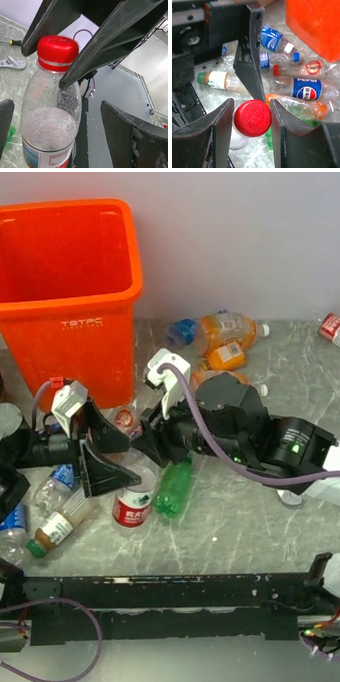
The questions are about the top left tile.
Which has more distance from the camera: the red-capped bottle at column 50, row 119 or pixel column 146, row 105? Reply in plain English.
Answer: Of the pair pixel column 146, row 105 and the red-capped bottle at column 50, row 119, the one farther out is pixel column 146, row 105.
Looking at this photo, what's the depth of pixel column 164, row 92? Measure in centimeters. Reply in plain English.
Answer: Relative to the camera, pixel column 164, row 92 sits at a depth of 143.7 centimeters.
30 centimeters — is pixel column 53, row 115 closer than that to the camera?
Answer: Yep.
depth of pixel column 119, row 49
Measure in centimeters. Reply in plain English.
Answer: Along the camera's viewing axis, pixel column 119, row 49 is 13.9 centimeters out.
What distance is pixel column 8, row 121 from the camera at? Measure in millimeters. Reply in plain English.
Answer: The distance from the camera to pixel column 8, row 121 is 129 millimeters.
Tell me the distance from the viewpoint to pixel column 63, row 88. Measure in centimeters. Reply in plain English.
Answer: Relative to the camera, pixel column 63, row 88 sits at a depth of 10.9 centimeters.
